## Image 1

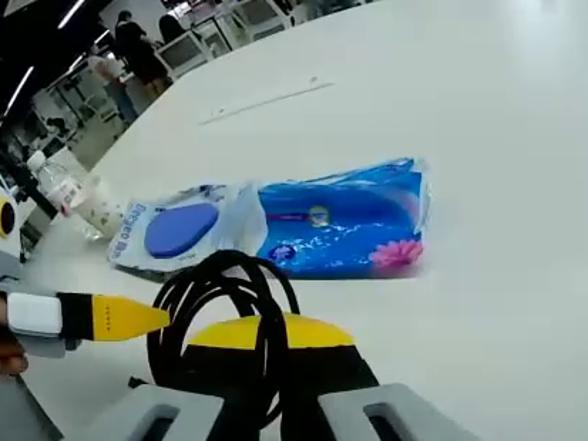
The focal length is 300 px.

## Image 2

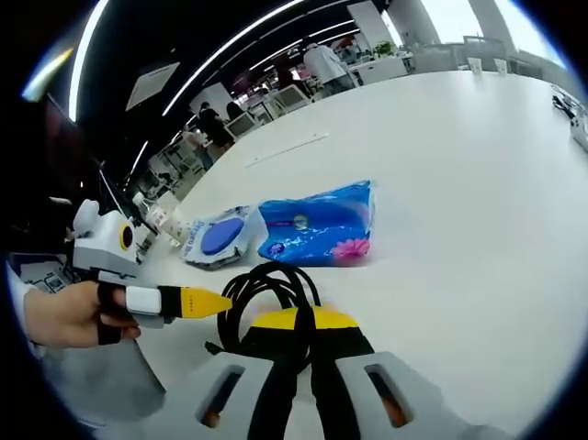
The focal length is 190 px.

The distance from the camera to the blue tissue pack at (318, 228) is 21.2 centimeters.
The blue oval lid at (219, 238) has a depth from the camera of 30.9 centimeters.
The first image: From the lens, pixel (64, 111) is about 419.9 centimeters away.
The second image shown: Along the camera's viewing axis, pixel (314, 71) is 209.2 centimeters out.
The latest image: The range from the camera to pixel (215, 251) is 29.1 centimeters.
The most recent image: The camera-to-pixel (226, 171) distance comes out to 67.3 centimeters.
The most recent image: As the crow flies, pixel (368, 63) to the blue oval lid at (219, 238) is 315.2 centimeters.
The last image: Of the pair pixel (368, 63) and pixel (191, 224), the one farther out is pixel (368, 63).
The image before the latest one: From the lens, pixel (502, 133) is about 23.1 centimeters away.
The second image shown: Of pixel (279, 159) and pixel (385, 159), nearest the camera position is pixel (385, 159).
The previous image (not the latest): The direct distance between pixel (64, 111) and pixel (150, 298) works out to 611.4 centimeters.
